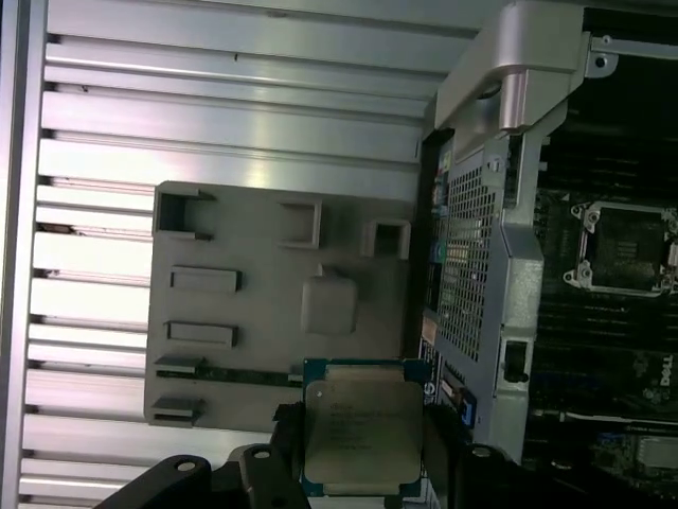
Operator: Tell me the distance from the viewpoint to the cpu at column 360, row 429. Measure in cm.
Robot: The cpu at column 360, row 429 sits about 14.6 cm away.
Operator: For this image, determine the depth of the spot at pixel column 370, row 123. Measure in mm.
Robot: It's roughly 357 mm from the lens.
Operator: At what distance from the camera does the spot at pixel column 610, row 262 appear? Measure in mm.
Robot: About 346 mm.
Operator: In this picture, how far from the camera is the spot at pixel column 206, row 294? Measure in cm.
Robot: About 35.1 cm.
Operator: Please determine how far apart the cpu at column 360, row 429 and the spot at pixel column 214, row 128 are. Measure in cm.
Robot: Somewhere around 29.1 cm.
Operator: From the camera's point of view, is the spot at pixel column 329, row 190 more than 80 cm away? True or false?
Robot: False
